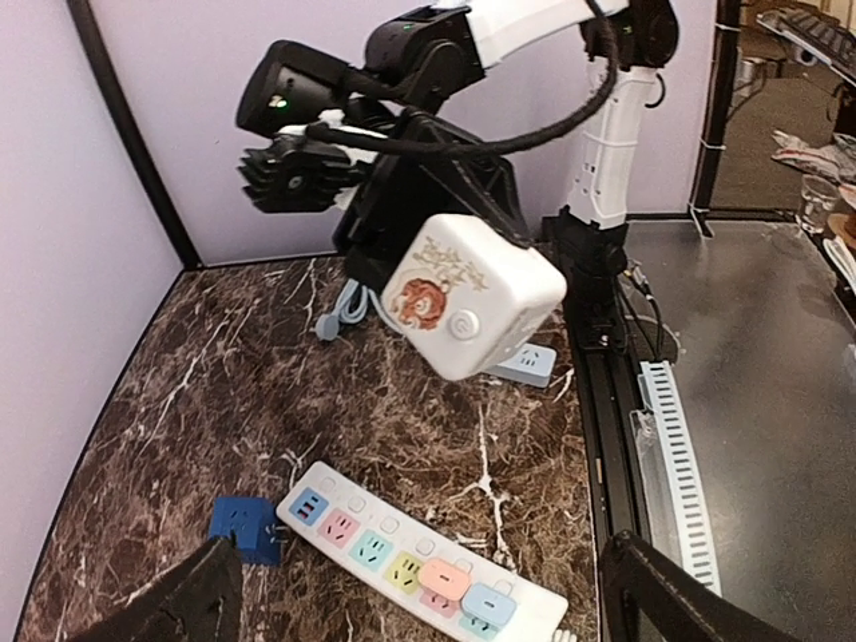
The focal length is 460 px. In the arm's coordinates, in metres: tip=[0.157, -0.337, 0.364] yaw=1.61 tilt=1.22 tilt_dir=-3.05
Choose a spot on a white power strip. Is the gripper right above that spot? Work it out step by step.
White power strip: at (450, 587)
Spot straight below the gripper: below the picture
Offset right in the picture ~ -0.021 m
Offset up in the picture ~ 0.058 m
Picture right, in the arm's axes = (cos(yaw), sin(yaw)) = (cos(1.61), sin(1.61)) = (-0.039, 0.999)
Picture up, in the arm's axes = (-sin(yaw), cos(yaw)) = (-0.999, -0.039)
Move = offset right * picture right + offset up * picture up = -0.021 * (-0.039, 0.999) + 0.058 * (-0.999, -0.039) = (-0.057, -0.023) m
Goal = tip + move = (0.157, -0.337) + (-0.057, -0.023) = (0.100, -0.360) m
Distance to move = sqrt((-0.057)**2 + (-0.023)**2) = 0.061 m
Lined up (within 0.02 m)? 0.061 >= 0.02, so no
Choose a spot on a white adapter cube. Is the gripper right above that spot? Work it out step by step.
White adapter cube: at (468, 294)
Spot straight below the gripper: below the picture
Offset right in the picture ~ 0.015 m
Offset up in the picture ~ 0.111 m
Picture right, in the arm's axes = (cos(yaw), sin(yaw)) = (cos(1.61), sin(1.61)) = (-0.039, 0.999)
Picture up, in the arm's axes = (-sin(yaw), cos(yaw)) = (-0.999, -0.039)
Move = offset right * picture right + offset up * picture up = 0.015 * (-0.039, 0.999) + 0.111 * (-0.999, -0.039) = (-0.111, 0.011) m
Goal = tip + move = (0.157, -0.337) + (-0.111, 0.011) = (0.046, -0.326) m
Distance to move = sqrt((-0.111)**2 + 0.011**2) = 0.112 m
Lined up (within 0.02 m)? 0.112 >= 0.02, so no
